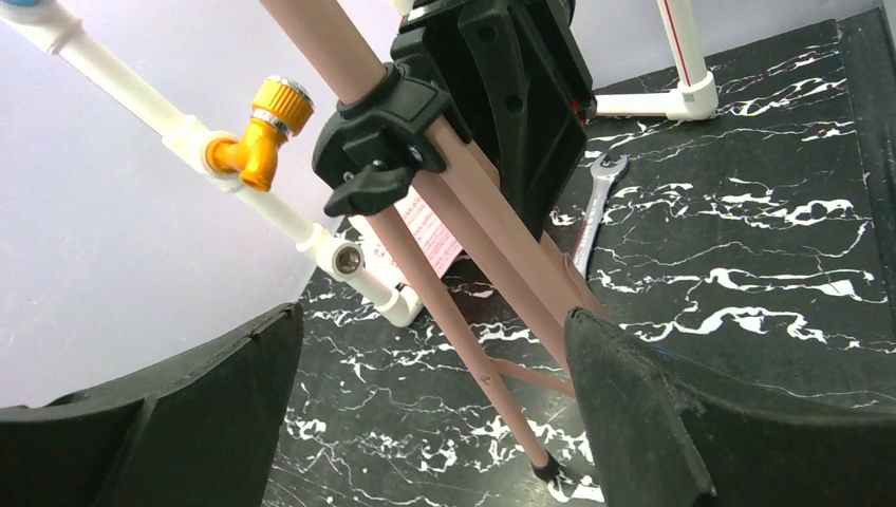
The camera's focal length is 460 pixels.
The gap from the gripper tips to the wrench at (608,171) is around 44.6 centimetres.
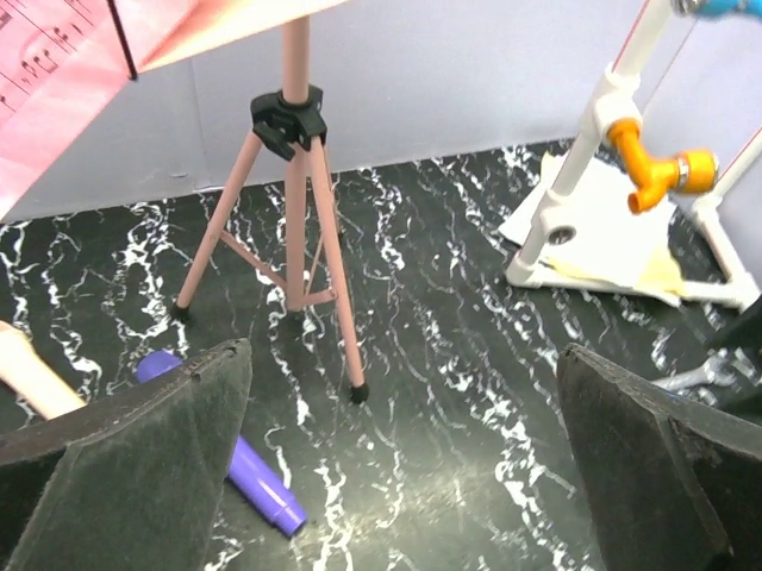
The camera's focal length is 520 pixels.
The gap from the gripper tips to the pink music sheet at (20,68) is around 18.9 centimetres.
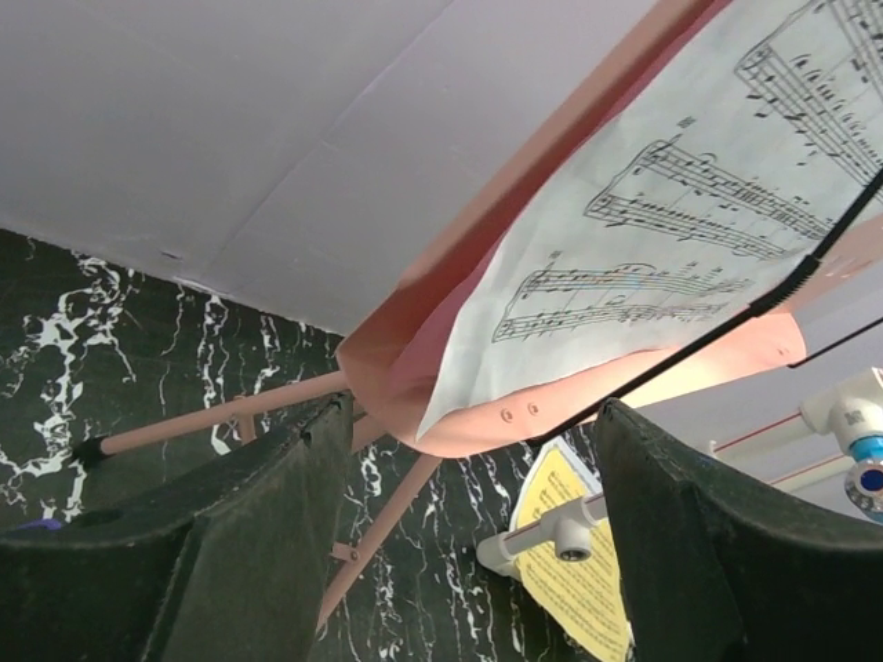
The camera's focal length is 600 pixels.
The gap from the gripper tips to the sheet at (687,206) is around 7.7 centimetres.
